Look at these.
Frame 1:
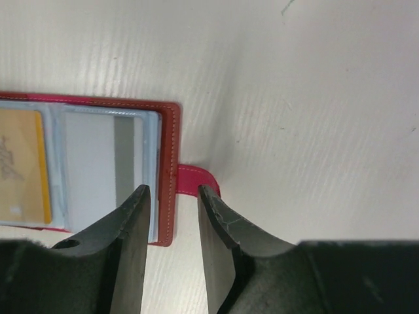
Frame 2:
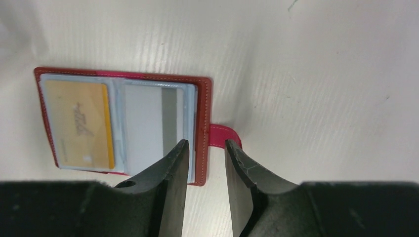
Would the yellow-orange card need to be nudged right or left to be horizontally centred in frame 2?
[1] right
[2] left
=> [1] right
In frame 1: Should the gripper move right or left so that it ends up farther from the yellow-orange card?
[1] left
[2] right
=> [2] right
